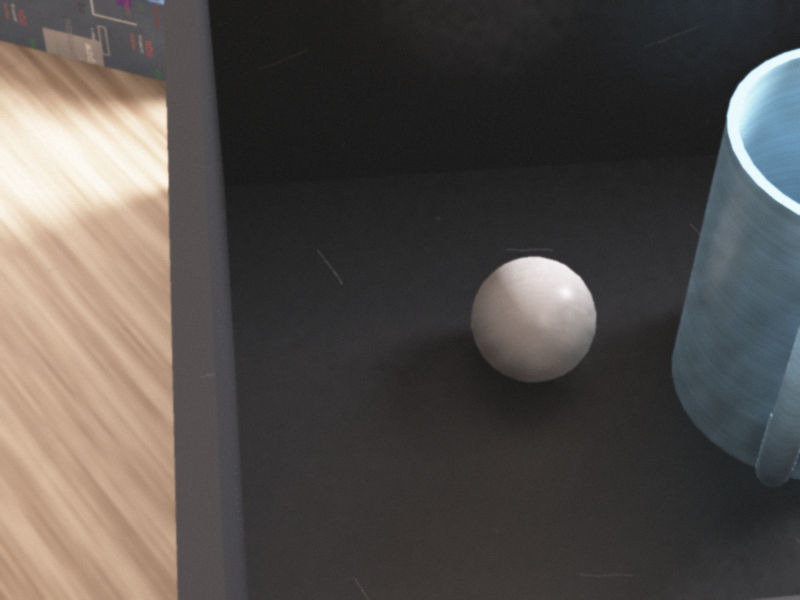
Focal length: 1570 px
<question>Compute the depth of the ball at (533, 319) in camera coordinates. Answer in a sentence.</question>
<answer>The ball at (533, 319) lies at roughly 48.2 centimeters from the camera.</answer>
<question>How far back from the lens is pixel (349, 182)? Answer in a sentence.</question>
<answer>The range from the camera to pixel (349, 182) is 57.2 centimeters.</answer>
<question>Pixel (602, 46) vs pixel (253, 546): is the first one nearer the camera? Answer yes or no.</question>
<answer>no</answer>
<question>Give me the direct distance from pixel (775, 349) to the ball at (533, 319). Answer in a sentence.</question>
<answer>Measured point to point, pixel (775, 349) and the ball at (533, 319) are 7.4 centimeters apart.</answer>
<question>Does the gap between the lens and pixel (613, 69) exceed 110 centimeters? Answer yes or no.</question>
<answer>no</answer>
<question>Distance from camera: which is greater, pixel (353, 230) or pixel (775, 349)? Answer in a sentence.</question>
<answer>Between pixel (353, 230) and pixel (775, 349), the greater distance from the camera belongs to pixel (353, 230).</answer>
